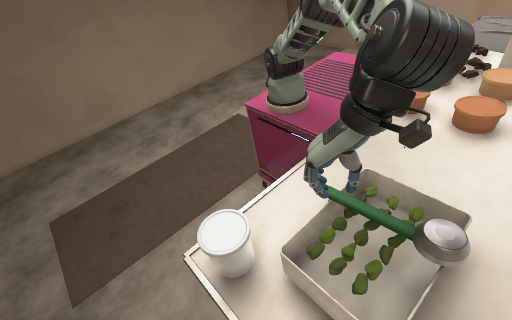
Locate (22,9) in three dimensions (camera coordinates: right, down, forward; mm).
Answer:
(-1750, -1128, 1961)

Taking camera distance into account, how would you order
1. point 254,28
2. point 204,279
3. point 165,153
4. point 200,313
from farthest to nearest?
1. point 254,28
2. point 165,153
3. point 200,313
4. point 204,279

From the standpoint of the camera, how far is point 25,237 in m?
1.686

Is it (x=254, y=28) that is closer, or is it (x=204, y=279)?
(x=204, y=279)

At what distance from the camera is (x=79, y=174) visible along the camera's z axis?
212.6cm

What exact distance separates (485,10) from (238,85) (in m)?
2.270

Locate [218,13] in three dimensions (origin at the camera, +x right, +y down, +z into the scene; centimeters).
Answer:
(-42.7, -167.0, 298.3)

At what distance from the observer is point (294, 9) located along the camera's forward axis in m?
3.536

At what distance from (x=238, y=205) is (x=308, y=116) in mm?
760

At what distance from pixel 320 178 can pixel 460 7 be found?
281.9 centimetres

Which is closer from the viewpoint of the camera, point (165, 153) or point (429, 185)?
point (429, 185)

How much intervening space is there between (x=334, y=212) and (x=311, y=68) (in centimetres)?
112.8

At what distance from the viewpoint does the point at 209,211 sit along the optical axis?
160.2cm

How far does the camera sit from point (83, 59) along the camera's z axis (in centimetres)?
232.9

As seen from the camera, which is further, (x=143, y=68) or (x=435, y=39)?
(x=143, y=68)

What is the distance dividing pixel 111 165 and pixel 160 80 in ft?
3.809

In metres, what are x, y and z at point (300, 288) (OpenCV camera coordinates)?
(0.076, 0.219, 0.447)

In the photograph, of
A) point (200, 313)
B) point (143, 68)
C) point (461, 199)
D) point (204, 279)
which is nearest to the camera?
point (204, 279)

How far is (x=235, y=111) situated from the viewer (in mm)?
2505

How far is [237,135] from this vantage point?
2.172 m

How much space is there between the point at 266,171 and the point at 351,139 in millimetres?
1150

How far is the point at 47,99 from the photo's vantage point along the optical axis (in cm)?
227.4

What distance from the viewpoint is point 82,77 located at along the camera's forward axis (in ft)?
7.799
